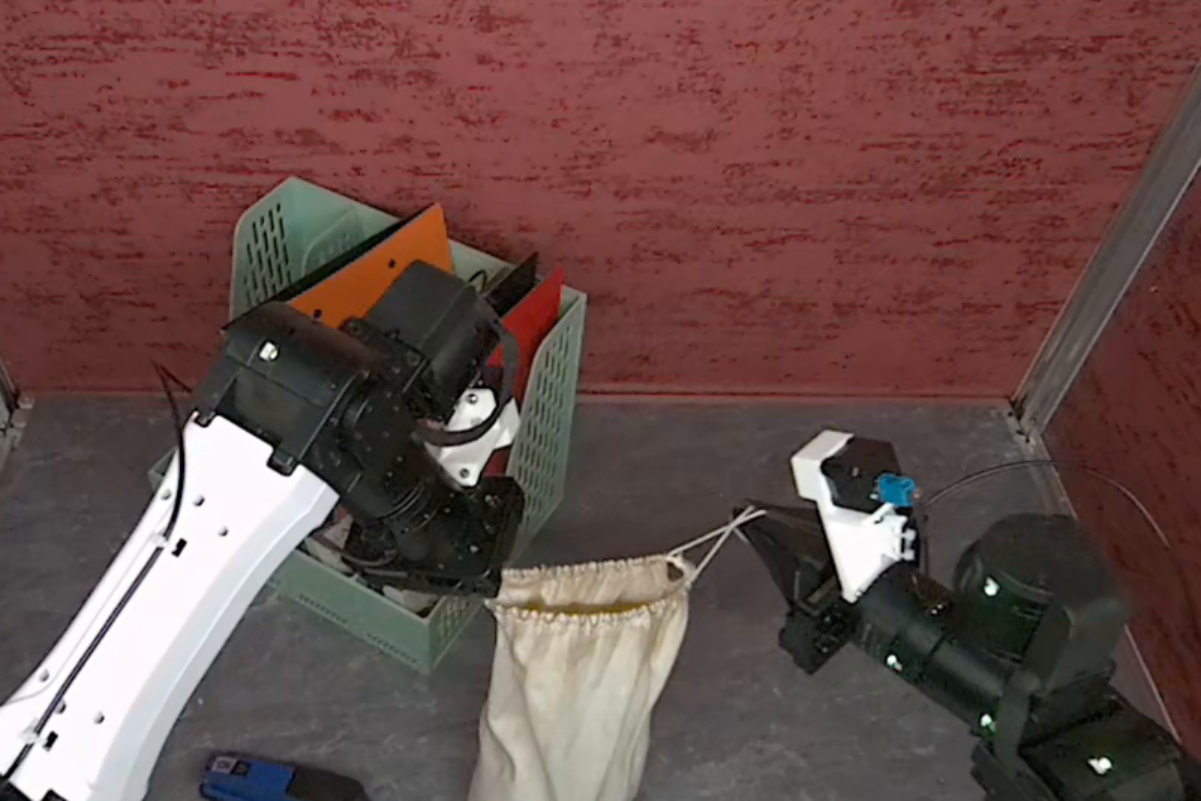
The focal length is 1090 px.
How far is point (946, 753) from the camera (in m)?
0.97
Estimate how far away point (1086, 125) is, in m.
1.01
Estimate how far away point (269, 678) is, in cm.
101.1
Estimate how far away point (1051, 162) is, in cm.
103.5
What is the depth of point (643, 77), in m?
0.96
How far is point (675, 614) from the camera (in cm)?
71.7
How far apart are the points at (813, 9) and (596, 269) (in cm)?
31.8
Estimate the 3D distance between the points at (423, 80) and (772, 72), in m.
0.31
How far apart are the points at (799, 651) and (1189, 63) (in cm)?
72.8
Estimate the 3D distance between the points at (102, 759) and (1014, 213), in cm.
101.7
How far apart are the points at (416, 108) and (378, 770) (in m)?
0.59
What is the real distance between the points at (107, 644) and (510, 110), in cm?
69.5
